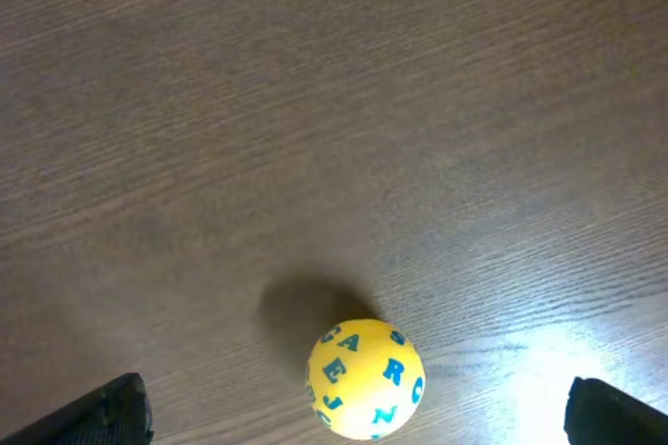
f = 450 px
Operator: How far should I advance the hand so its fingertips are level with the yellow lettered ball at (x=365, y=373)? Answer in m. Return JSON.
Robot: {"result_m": 0.106}
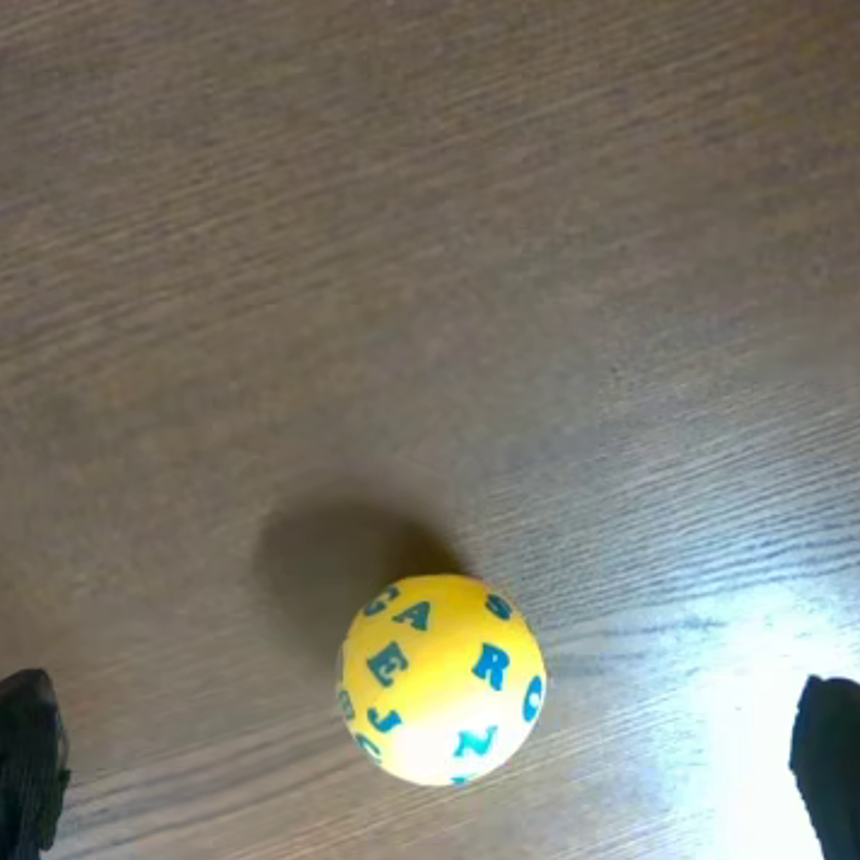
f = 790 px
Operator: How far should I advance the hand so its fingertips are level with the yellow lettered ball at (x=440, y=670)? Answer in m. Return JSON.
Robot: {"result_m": 0.106}
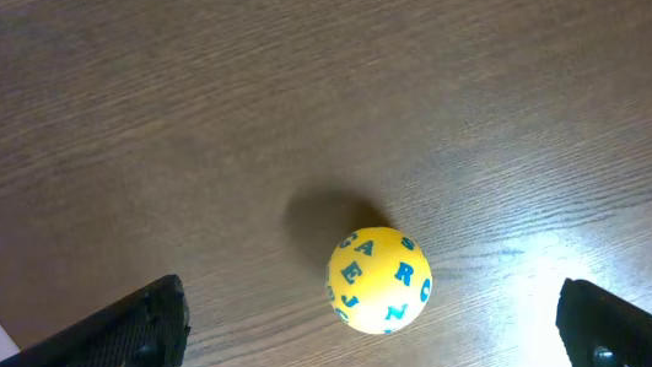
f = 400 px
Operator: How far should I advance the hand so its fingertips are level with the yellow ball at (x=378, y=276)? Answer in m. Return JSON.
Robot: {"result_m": 0.106}
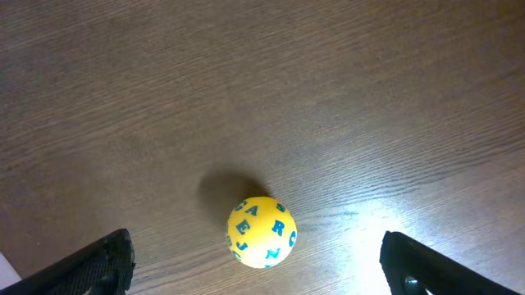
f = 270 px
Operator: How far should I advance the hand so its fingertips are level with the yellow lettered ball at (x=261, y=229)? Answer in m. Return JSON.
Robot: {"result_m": 0.106}
